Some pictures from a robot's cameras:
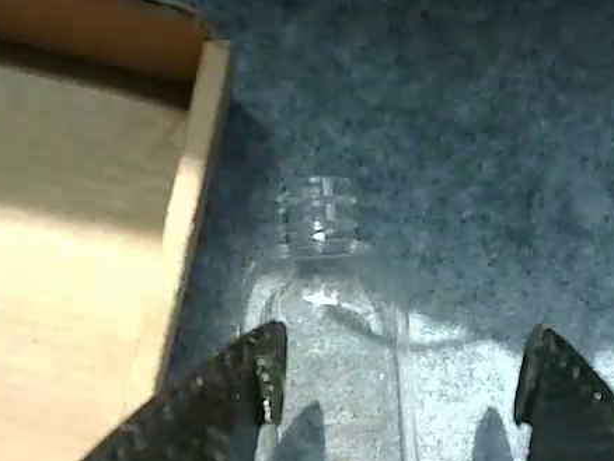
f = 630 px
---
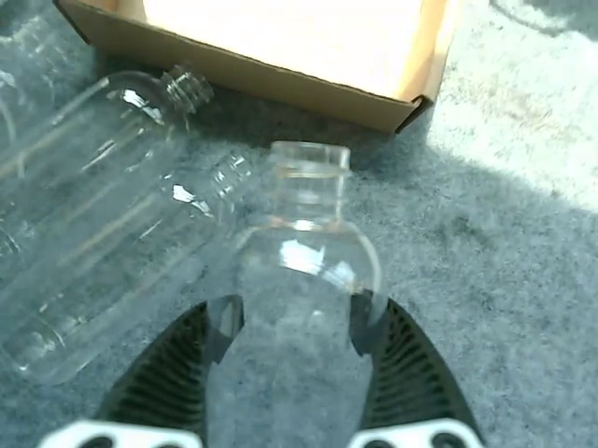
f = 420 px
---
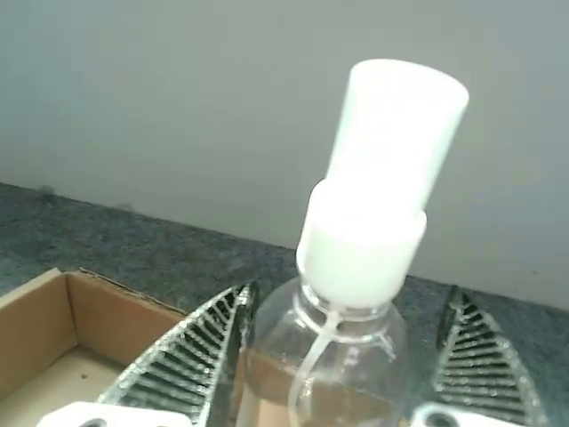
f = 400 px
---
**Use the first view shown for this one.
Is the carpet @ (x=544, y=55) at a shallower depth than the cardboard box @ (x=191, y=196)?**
No.

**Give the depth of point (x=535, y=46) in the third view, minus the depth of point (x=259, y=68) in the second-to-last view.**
41 millimetres.

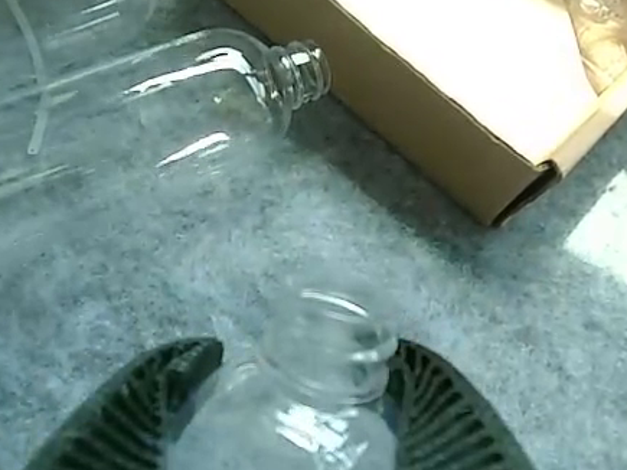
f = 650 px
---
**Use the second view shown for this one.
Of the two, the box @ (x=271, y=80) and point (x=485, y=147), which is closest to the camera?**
The box @ (x=271, y=80).

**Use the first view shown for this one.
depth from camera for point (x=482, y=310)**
About 177 millimetres.

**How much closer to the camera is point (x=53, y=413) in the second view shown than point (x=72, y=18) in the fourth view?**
43 millimetres.

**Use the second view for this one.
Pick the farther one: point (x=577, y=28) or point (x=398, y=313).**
Point (x=577, y=28).

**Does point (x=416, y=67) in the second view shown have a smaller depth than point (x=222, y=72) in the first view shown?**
No.

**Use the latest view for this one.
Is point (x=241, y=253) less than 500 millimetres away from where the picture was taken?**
Yes.

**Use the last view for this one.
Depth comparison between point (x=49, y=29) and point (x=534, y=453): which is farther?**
Point (x=49, y=29).

